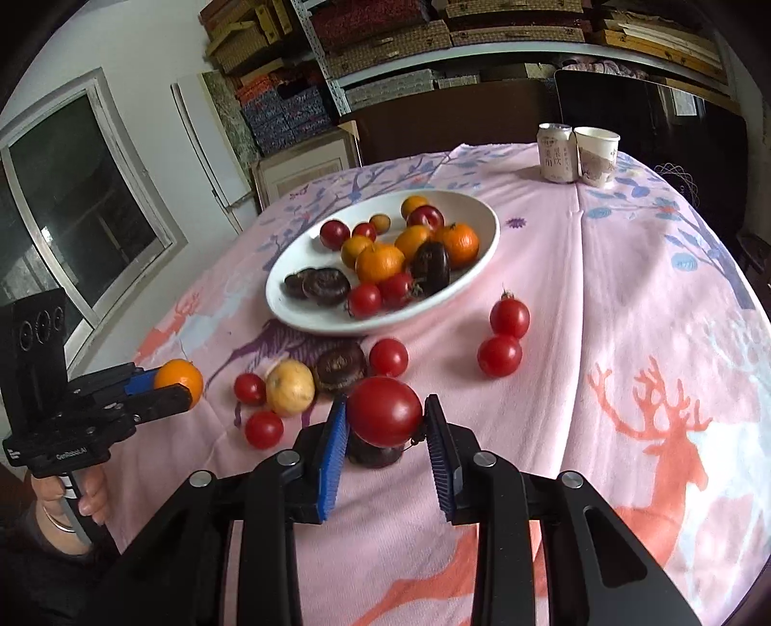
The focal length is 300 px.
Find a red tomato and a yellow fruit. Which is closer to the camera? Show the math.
Red tomato: at (384, 410), depth ≈ 10.8 cm
Yellow fruit: at (290, 388), depth ≈ 20.5 cm
Depths: 10.8 < 20.5
Closer to the camera: red tomato
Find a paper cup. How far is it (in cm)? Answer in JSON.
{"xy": [596, 157], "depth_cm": 29.2}
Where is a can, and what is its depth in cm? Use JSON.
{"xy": [557, 153], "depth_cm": 33.1}
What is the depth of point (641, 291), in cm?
18.7
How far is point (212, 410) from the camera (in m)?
0.25
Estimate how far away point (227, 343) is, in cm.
32.4
